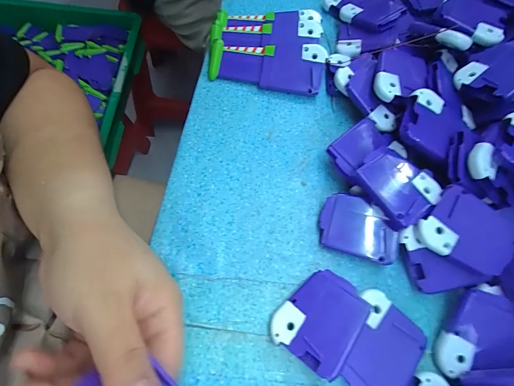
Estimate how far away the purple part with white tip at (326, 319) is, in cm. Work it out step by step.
Opposite edges: (352, 284), (296, 357)
Physical size ~ 6.4 cm
Apparent size = sqrt((352 - 296)**2 + (357 - 284)**2) = 92 px
Focal length ~ 310 px
Depth = focal length * physical size / apparent size = 310 * 6.4 / 92 = 21.6 cm
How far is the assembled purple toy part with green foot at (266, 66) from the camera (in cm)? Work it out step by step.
Opposite edges: (209, 54), (323, 70)
Physical size ~ 12.2 cm
Apparent size = sqrt((323 - 209)**2 + (70 - 54)**2) = 115 px
Depth = focal length * physical size / apparent size = 310 * 12.2 / 115 = 32.9 cm
